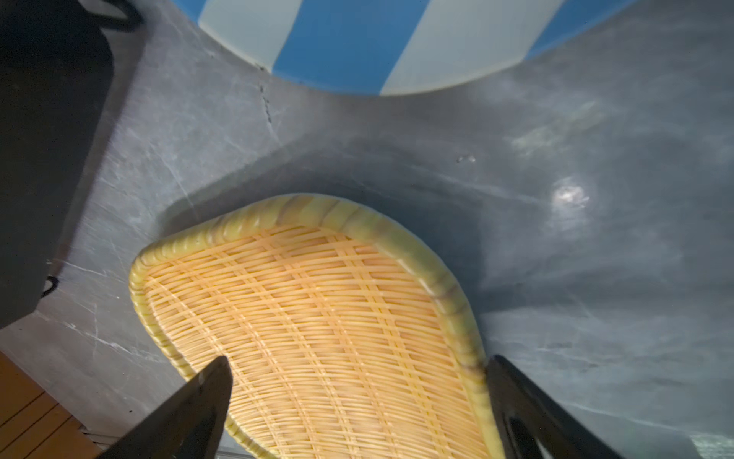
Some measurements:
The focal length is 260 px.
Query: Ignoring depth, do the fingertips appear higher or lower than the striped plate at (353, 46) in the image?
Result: lower
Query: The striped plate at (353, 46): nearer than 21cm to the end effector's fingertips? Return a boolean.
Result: true
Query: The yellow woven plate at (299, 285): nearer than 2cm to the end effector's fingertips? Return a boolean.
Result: false
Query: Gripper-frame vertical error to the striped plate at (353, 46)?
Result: 9.7cm up
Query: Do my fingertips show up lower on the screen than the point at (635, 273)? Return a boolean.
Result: true
